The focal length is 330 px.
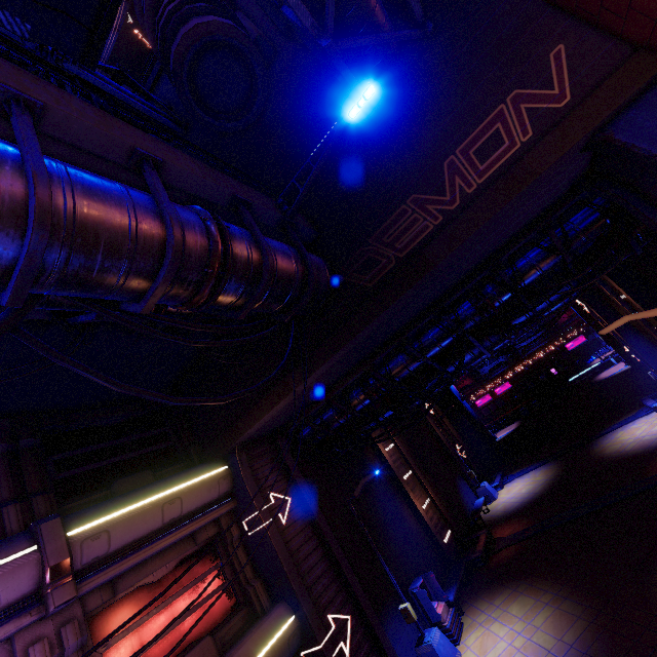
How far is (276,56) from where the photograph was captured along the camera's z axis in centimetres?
1093

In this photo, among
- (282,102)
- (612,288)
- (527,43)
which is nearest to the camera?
(527,43)

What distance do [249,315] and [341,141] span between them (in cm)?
543

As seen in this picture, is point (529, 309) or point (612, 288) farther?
point (612, 288)

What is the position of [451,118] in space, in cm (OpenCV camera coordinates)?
(275, -470, 736)

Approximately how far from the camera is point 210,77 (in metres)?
9.25

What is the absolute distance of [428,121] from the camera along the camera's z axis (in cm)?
766

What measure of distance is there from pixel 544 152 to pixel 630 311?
39.2ft

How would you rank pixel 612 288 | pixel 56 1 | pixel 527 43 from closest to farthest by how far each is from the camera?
1. pixel 527 43
2. pixel 56 1
3. pixel 612 288

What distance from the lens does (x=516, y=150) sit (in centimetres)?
654

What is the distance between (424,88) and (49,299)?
349 inches

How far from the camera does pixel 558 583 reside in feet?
36.2

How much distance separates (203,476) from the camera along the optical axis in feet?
34.0

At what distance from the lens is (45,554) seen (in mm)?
6805

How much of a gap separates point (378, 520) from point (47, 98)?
16.4m

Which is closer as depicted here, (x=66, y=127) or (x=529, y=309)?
(x=66, y=127)

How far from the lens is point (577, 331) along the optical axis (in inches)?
1804

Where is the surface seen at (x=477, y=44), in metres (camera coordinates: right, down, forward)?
(3.25, -6.18, 7.16)

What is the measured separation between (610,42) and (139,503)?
14.2m

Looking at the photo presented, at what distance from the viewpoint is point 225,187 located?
6.40 meters

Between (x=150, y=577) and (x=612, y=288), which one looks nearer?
(x=150, y=577)

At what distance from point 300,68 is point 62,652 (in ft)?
51.9

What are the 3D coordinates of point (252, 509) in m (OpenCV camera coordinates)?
(-2.45, 5.81, 10.54)
